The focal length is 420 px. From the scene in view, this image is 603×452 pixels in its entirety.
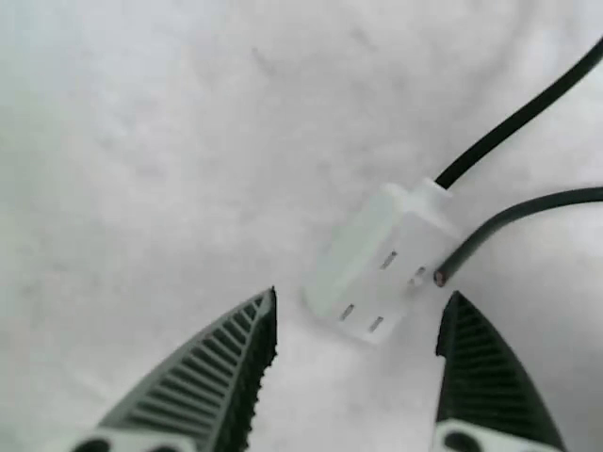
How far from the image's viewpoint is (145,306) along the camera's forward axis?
0.17 m

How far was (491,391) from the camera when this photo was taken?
0.288 ft

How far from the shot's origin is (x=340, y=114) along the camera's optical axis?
13.9cm

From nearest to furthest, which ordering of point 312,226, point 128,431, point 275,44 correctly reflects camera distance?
point 128,431, point 275,44, point 312,226

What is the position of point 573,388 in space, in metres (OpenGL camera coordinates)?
(0.111, -0.066, -0.174)

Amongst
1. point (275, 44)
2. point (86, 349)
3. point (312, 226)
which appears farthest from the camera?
point (86, 349)

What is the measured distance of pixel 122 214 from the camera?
0.15 meters

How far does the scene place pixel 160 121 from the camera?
141 millimetres

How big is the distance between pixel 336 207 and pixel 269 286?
4.0cm

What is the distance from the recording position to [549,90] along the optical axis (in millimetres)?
132

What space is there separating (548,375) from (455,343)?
99mm

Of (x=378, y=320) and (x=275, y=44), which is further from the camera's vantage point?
(x=378, y=320)

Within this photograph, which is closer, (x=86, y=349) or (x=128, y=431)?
(x=128, y=431)

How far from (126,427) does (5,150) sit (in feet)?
0.37

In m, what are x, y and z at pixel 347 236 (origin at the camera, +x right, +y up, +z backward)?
(0.017, -0.004, -0.155)

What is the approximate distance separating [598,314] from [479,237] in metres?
0.07

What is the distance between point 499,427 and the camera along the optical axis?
80 mm

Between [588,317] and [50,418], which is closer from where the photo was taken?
[588,317]

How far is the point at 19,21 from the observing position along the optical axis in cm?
12.8

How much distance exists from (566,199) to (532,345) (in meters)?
0.06

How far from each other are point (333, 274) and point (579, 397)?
0.12 metres

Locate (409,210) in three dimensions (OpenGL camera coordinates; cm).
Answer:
(3.8, 0.6, -14.8)

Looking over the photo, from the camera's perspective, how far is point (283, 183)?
148 mm
